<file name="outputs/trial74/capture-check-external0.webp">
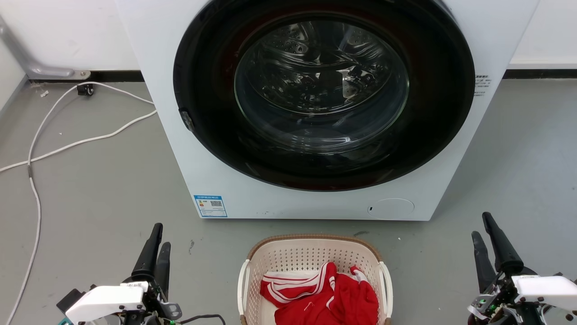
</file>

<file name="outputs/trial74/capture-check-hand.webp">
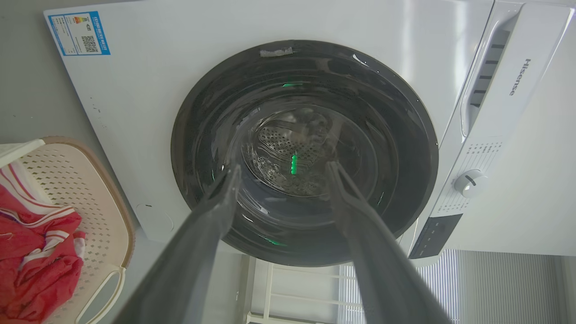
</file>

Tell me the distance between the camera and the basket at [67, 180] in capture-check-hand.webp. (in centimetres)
37.7
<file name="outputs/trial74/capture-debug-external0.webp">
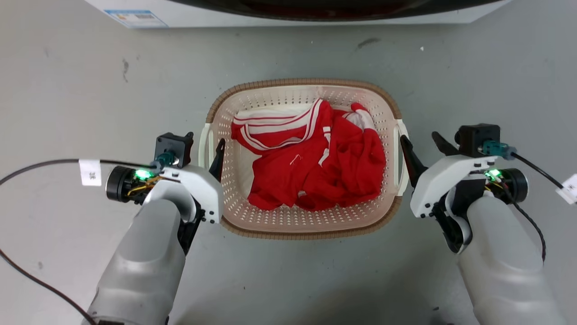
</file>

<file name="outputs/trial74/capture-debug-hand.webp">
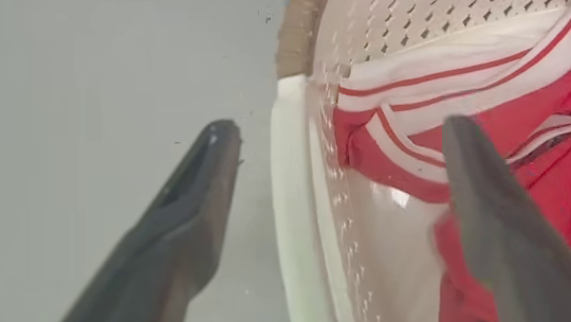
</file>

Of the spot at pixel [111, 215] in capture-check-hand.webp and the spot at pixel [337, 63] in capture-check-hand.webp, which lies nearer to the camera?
spot at pixel [337, 63] in capture-check-hand.webp
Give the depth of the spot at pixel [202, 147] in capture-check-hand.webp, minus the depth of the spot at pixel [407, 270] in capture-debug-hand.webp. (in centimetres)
14.1
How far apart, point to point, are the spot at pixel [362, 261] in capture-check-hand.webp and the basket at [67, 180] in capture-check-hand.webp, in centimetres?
51.9
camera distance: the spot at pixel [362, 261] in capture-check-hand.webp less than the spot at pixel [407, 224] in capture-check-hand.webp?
yes
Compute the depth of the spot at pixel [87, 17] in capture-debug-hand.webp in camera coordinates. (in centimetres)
33.7
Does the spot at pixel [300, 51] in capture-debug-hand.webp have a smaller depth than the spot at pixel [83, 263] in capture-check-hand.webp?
yes
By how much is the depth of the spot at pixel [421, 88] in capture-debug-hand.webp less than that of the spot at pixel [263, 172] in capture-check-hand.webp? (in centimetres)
24.4
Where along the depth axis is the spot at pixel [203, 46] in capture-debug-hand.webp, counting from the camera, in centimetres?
32.8
